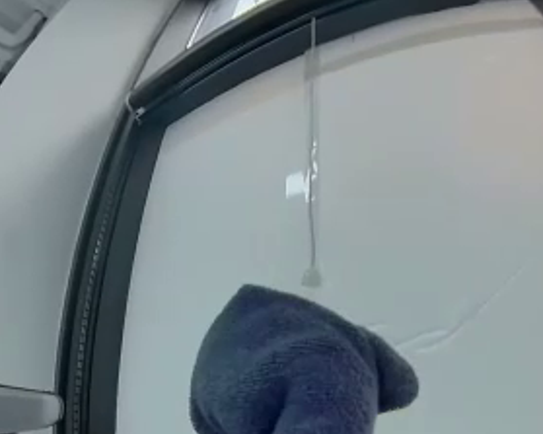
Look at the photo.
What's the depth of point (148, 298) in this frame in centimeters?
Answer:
approx. 49.6 centimeters
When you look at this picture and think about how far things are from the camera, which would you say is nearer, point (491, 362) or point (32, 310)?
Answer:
point (491, 362)
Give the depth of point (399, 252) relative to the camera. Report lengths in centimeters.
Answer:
approx. 29.5 centimeters
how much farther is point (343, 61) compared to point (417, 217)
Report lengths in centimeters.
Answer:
approx. 19.9 centimeters
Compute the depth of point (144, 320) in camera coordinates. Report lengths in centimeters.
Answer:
approx. 47.8 centimeters
